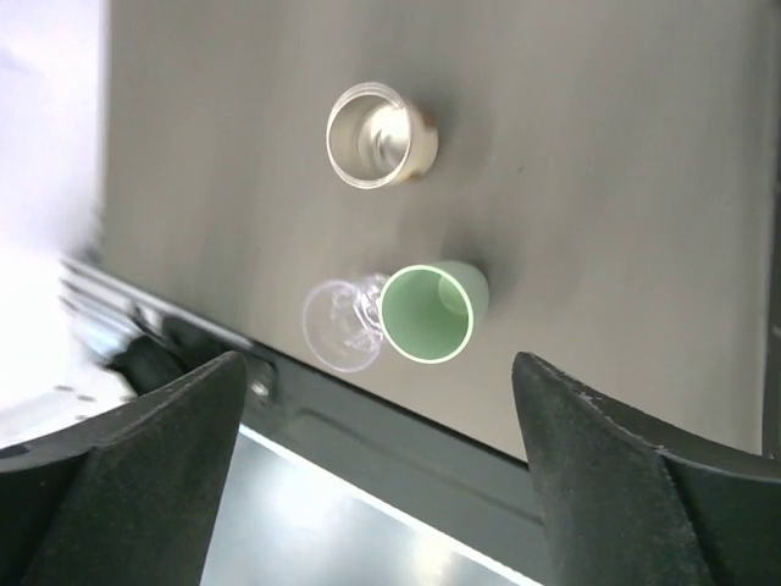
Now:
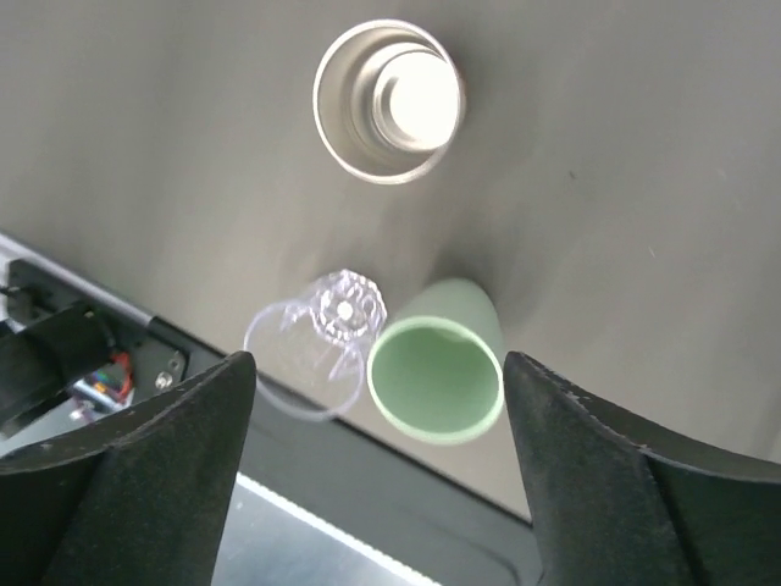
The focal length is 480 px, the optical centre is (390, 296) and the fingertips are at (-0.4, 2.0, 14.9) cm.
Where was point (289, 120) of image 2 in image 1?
[324, 171]
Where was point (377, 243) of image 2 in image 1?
[398, 248]
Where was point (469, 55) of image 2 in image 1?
[435, 99]
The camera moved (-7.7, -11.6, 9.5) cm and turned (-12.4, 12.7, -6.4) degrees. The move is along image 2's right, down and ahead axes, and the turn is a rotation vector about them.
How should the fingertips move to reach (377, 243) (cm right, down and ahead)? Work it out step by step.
Same point in image 1: (398, 248)
Lens distortion: small
Corrected for the turn = (398, 248) rotated by (12.4, -12.7, 6.4) degrees = (300, 132)
Disparity in y = 132 - 243 = -111 px
Pixels from centre = 132 - 296 = -164 px
Depth = (focal length * move down - pixels from centre * move ahead) / disparity = (480 * (-11.6) - (-164) * 9.5) / (-111) = (-5568 - (-1558)) / (-111) = -4010 / (-111) = 36.1 cm
Right of the camera = (x - centre x) * depth / focal length = (377 - 390) * 36.1 / 480 = -1.0 cm
Down from the camera = (y - centre y) * depth / focal length = (243 - 296) * 36.1 / 480 = -4.0 cm
Offset = (right, down, depth) - fingertips = (-1.0, -4.0, 36.1) - (-0.4, 2.0, 14.9) = (-0.6, -6.0, 21.2) cm
If I closed now, would that point be between the fingertips? no
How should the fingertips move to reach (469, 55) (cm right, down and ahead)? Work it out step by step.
Same point in image 1: (435, 99)
Lens distortion: small
Corrected for the turn = (435, 99) rotated by (12.4, -12.7, 6.4) degrees = (358, -35)
Disparity in x = 358 - 469 = -111 px
Pixels from centre = 358 - 390 = -32 px
Depth = (focal length * move right - pixels from centre * move ahead) / disparity = (480 * (-7.7) - (-32) * 9.5) / (-111) = (-3696 - (-304)) / (-111) = -3392 / (-111) = 30.6 cm
Right of the camera ≈ 5.1 cm
Down from the camera ≈ -15.5 cm
Offset = (right, down, depth) - fingertips = (5.1, -15.5, 30.6) - (-0.4, 2.0, 14.9) = (5.5, -17.5, 15.7) cm
If I closed now, would that point be between the fingertips? no
